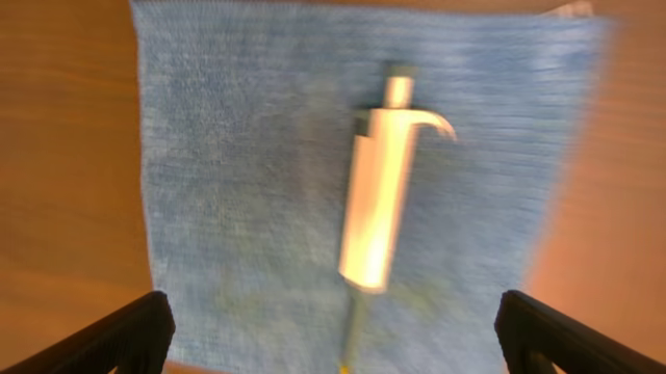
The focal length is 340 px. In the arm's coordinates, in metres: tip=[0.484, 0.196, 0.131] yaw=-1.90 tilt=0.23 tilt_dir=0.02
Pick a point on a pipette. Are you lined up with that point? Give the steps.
Pipette: pixel (375, 208)
Going straight down, the gripper lands at: (355, 194)
Gap right in the image ~ 0.014 m
Gap up in the image ~ -0.007 m
Image right, in the arm's axes = (cos(yaw), sin(yaw)) = (cos(-1.90), sin(-1.90)) = (-0.323, -0.946)
Image up, in the arm's axes = (-sin(yaw), cos(yaw)) = (0.946, -0.323)
Move = gap right * image right + gap up * image up = 0.014 * (-0.323, -0.946) + (-0.007) * (0.946, -0.323) = (-0.011, -0.011) m
Goal = tip + move = (0.484, 0.196) + (-0.011, -0.011) = (0.473, 0.185) m
Distance to move = sqrt((-0.011)**2 + (-0.011)**2) = 0.016 m
Lined up (within 0.02 m)? 0.016 < 0.02, so yes
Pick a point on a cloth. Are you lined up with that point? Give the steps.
Cloth: pixel (229, 156)
Going straight down, the gripper lands at: (355, 194)
Gap right in the image ~ -0.088 m
Gap up in the image ~ 0.023 m
Image right, in the arm's axes = (cos(yaw), sin(yaw)) = (cos(-1.90), sin(-1.90)) = (-0.323, -0.946)
Image up, in the arm's axes = (-sin(yaw), cos(yaw)) = (0.946, -0.323)
Move = gap right * image right + gap up * image up = -0.088 * (-0.323, -0.946) + 0.023 * (0.946, -0.323) = (0.050, 0.076) m
Goal = tip + move = (0.484, 0.196) + (0.050, 0.076) = (0.534, 0.272) m
Distance to move = sqrt(0.050**2 + 0.076**2) = 0.091 m
Lined up (within 0.02 m)? 0.091 >= 0.02, so no
